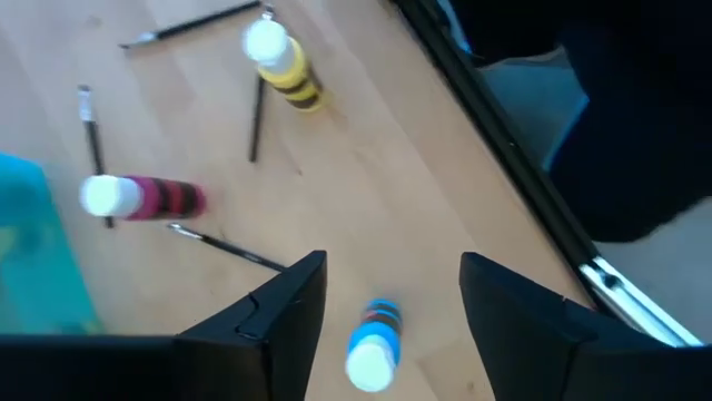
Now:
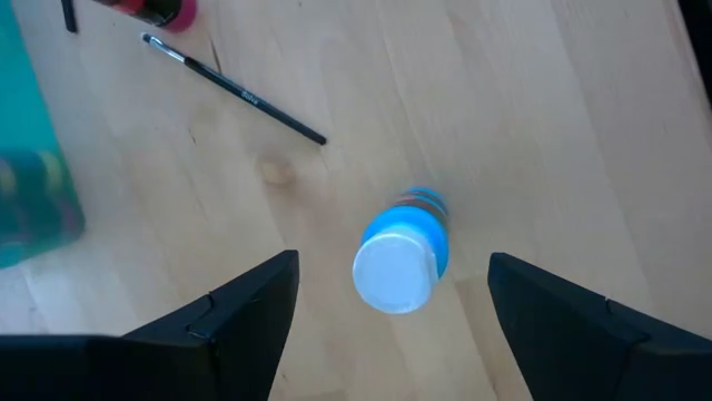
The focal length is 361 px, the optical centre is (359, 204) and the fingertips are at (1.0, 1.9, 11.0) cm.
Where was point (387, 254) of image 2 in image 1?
[365, 357]
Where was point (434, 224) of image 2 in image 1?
[390, 332]
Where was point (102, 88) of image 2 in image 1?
[135, 265]
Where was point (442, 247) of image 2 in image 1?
[396, 345]
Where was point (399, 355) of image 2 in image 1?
out of view
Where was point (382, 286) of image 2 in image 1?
[365, 377]
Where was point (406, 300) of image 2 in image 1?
[379, 382]
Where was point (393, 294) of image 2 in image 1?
[371, 380]
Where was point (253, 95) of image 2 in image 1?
[254, 255]
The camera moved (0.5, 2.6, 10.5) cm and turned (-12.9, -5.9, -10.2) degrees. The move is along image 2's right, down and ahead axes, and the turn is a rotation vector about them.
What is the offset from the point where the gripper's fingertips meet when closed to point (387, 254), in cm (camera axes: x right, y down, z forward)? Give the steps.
Same point in image 1: (365, 357)
Lens distortion: small, but there's too little parallax to triangulate reliably
Estimated depth ≈ 11.7 cm
Right of the camera = (x − centre x) × depth / focal length = (387 − 359) × 11.7 / 361 = 0.9 cm
Down from the camera = (y − centre y) × depth / focal length = (254 − 204) × 11.7 / 361 = 1.6 cm
From the fingertips = (right, down, depth) − fingertips = (0.9, 1.6, 11.7) − (1.0, 1.9, 11.0) = (-0.1, -0.3, 0.7) cm
Would the fingertips close on that exact spot? maybe
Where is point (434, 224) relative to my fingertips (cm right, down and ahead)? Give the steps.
Same point in image 1: (390, 332)
Lens distortion: small
Corrected for the turn = (390, 332) rotated by (12.9, 5.9, 10.2) degrees = (410, 254)
Parallax in y = 254 − 224 = 30 px
Pixels from centre = 254 − 204 = 50 px
Depth = (focal length × move down − pixels from centre × move ahead) / parallax = (361 × 2.6 − 50 × 10.5) / 30 = (938.6 − 525) / 30 = 413.6 / 30 = 13.8 cm
Right of the camera = (x − centre x) × depth / focal length = (434 − 359) × 13.8 / 361 = 2.9 cm
Down from the camera = (y − centre y) × depth / focal length = (224 − 204) × 13.8 / 361 = 0.8 cm
From the fingertips = (right, down, depth) − fingertips = (2.9, 0.8, 13.8) − (1.0, 1.9, 11.0) = (1.9, -1.1, 2.8) cm
Would the fingertips close on that exact spot? no
